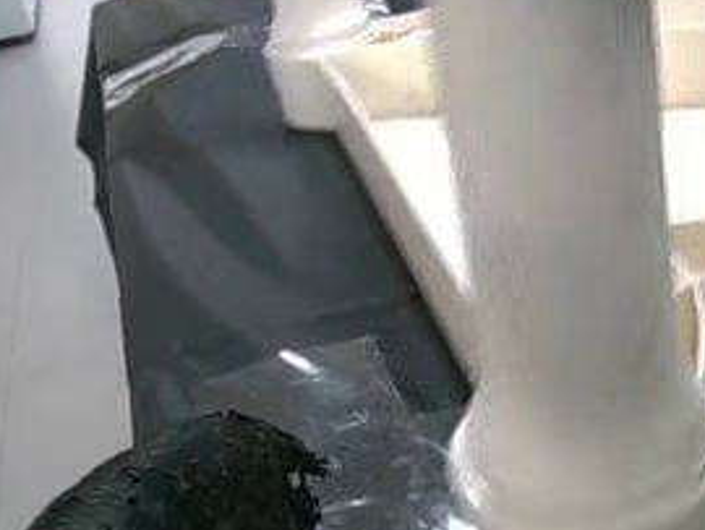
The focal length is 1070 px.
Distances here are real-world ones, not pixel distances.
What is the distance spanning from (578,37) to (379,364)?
181 millimetres

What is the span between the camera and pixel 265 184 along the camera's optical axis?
45.7 cm

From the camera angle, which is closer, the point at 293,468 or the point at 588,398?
the point at 293,468

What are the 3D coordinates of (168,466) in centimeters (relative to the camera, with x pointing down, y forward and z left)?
(1.6, 8.6, 1.4)

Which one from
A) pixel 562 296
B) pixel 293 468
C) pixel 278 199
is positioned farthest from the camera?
pixel 278 199

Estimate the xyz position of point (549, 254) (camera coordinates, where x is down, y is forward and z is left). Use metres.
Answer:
(-0.002, 0.164, -0.030)

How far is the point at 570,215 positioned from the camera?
16.0cm

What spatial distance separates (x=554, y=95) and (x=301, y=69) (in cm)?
33.5

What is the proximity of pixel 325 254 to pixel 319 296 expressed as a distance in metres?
0.03

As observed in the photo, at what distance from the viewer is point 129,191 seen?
47.9 cm

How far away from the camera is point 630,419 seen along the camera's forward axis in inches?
6.96

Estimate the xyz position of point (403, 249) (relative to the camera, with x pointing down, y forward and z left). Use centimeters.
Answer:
(-0.5, 37.0, -1.8)

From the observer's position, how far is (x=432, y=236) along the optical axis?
0.30 m

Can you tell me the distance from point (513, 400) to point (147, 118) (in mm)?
407

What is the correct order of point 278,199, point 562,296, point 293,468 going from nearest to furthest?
point 293,468, point 562,296, point 278,199

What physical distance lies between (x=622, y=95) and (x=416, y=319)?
0.615 ft

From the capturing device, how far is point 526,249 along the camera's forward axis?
0.542 ft

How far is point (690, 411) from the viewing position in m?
0.18

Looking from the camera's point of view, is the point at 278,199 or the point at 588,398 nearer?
the point at 588,398

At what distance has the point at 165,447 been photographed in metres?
0.09

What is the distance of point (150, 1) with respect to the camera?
78.9 centimetres

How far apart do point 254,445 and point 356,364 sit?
0.738 feet
